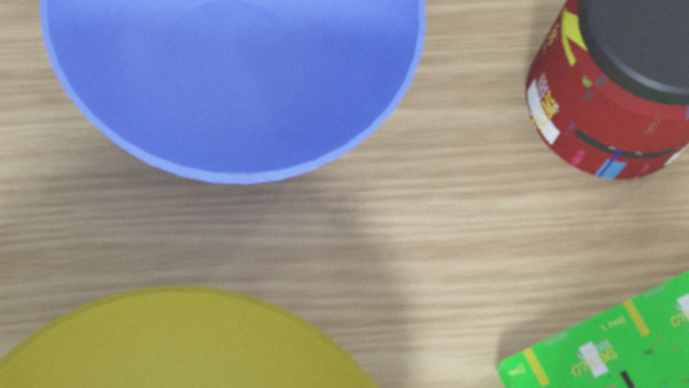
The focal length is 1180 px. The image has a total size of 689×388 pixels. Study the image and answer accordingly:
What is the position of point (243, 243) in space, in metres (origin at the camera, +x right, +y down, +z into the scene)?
(-0.048, 0.023, 0.559)

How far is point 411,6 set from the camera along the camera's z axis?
21.93 inches

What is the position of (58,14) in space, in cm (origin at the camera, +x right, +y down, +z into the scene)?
(-13.1, -8.2, 53.9)

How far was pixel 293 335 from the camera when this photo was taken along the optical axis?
497 mm

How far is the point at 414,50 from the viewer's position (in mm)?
542

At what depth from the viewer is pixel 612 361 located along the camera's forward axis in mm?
548

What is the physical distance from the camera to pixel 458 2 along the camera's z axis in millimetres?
624

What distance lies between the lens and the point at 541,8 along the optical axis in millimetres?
629

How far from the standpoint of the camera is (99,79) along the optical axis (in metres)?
0.556

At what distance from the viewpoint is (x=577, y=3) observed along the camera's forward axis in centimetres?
53.8
